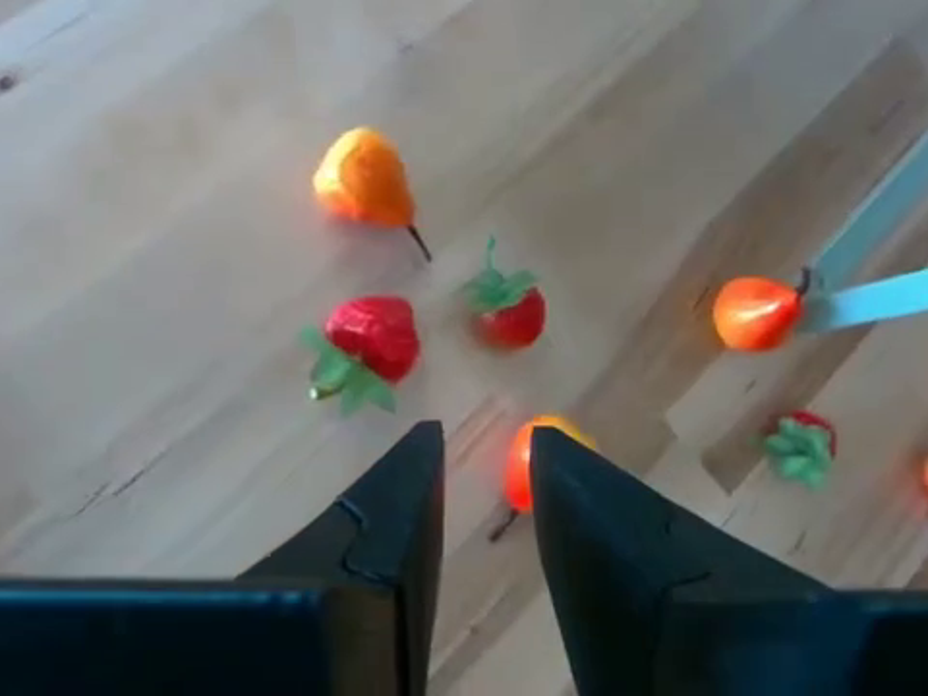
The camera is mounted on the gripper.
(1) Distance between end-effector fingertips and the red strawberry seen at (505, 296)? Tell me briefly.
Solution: roughly 4.9 inches
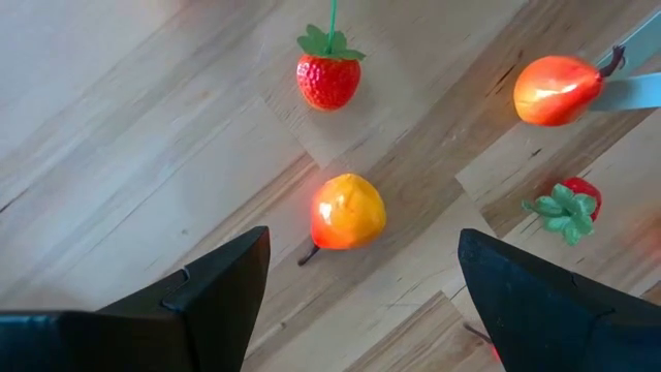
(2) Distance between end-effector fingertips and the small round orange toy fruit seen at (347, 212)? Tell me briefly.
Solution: roughly 0.9 inches
